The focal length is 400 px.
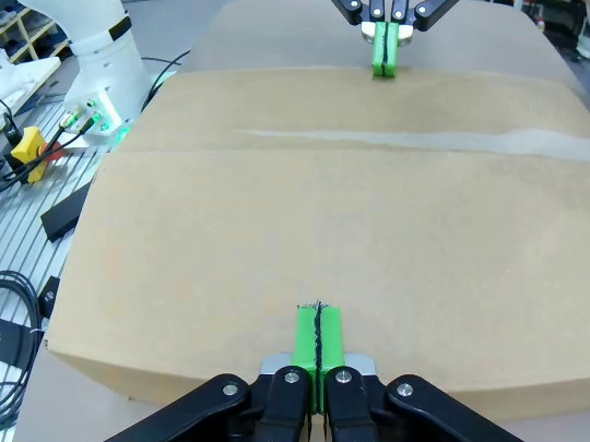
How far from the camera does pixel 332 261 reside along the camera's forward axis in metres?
0.176

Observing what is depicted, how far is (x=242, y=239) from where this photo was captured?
0.615ft

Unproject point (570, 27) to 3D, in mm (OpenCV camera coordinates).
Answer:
(1937, -1364, 2074)

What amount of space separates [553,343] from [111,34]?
0.689 m

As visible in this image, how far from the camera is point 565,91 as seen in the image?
0.855 feet

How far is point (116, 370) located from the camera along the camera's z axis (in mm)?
170

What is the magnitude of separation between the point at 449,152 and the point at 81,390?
304 millimetres

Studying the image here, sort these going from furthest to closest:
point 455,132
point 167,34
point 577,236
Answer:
1. point 167,34
2. point 455,132
3. point 577,236

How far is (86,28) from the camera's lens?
1.726 feet

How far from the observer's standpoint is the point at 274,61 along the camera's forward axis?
509mm

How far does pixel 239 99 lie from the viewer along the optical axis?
0.902 feet

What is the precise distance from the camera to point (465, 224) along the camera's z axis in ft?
0.593

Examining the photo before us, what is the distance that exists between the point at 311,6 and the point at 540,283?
63.0 centimetres

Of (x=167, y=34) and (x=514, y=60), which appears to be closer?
(x=514, y=60)

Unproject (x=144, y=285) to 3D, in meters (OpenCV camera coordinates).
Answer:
(-0.073, 0.031, 0.182)

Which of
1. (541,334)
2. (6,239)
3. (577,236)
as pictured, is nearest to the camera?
(541,334)

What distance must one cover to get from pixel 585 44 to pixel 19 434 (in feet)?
10.905

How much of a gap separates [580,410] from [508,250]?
15.9cm

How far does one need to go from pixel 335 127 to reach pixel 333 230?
0.087 m

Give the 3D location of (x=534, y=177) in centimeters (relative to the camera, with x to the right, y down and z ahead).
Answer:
(13.4, -2.4, 19.3)

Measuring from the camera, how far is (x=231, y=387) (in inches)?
3.71

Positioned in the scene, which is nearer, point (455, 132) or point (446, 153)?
point (446, 153)
